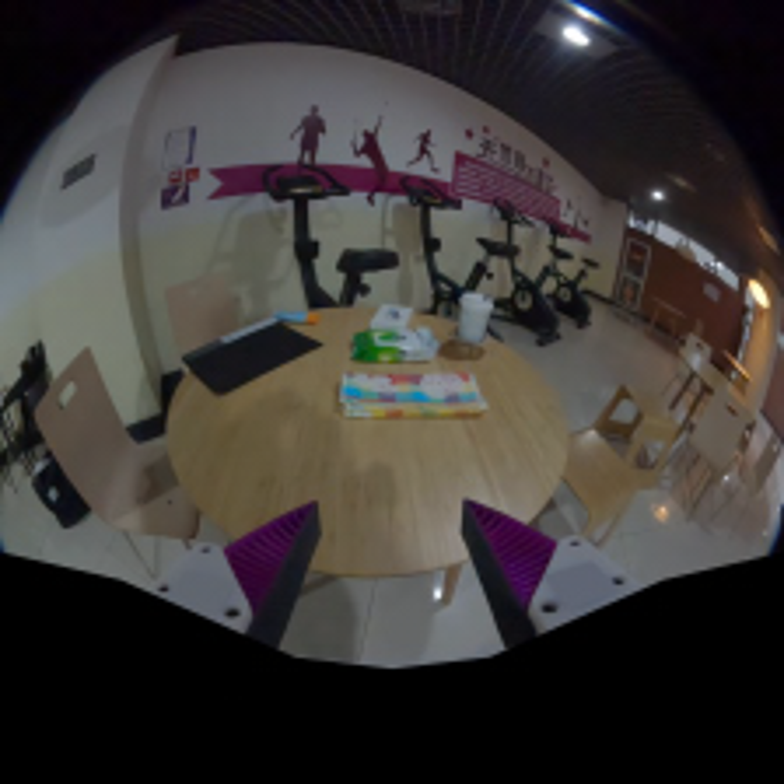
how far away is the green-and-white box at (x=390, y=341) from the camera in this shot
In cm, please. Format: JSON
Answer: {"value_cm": 74.5}
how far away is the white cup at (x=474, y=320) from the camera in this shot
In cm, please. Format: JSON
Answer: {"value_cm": 76.4}
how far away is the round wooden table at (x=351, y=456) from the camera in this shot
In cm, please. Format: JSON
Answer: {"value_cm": 47.5}
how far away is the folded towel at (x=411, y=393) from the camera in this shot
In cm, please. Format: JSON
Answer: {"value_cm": 60.7}
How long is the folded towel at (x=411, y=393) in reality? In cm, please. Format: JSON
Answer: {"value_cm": 28.5}
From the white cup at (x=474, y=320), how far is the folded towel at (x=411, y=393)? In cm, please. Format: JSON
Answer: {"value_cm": 30.2}
